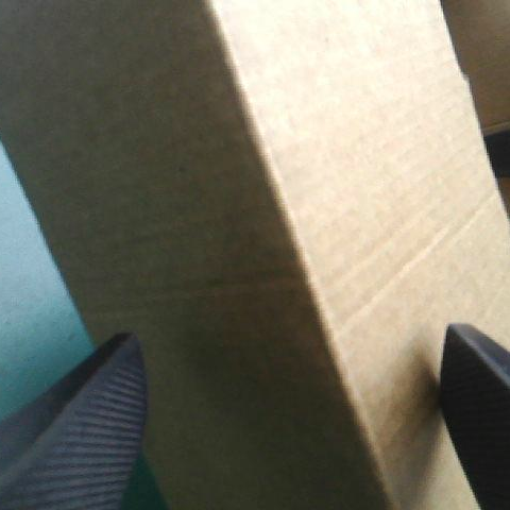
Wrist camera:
the board at (271, 213) distance from fingertips (mm) ... 45
